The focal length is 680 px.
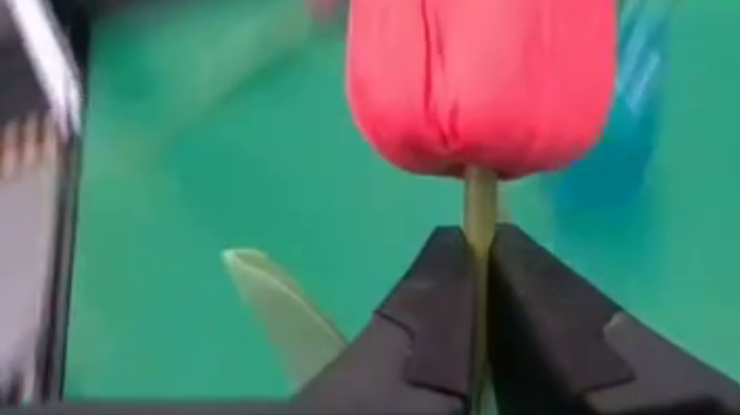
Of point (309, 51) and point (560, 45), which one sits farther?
point (309, 51)

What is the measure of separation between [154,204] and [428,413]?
0.494 meters

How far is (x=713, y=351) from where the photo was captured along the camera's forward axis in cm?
33.3

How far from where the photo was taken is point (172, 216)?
492 millimetres

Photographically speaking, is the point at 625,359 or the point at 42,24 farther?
the point at 42,24

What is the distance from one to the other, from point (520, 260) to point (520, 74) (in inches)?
0.97

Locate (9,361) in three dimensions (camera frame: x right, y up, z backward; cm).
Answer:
(-23.4, -9.9, -46.4)

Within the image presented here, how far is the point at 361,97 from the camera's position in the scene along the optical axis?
10.0 centimetres

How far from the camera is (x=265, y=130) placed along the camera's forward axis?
51.3 cm

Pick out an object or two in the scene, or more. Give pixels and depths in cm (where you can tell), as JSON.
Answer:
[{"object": "leaf", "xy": [286, 315]}, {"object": "red tulip", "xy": [481, 19], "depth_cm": 8.9}]

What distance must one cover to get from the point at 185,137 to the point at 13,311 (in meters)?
0.168

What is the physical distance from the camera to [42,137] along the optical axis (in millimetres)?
592

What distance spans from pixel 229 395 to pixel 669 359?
14.36 inches

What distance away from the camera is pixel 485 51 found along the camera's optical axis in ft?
0.293

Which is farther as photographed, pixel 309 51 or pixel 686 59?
pixel 309 51

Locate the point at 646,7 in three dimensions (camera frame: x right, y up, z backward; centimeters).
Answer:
(19.6, 14.2, -46.5)

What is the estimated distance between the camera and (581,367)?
6.5cm

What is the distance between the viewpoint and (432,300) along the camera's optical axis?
0.079 metres
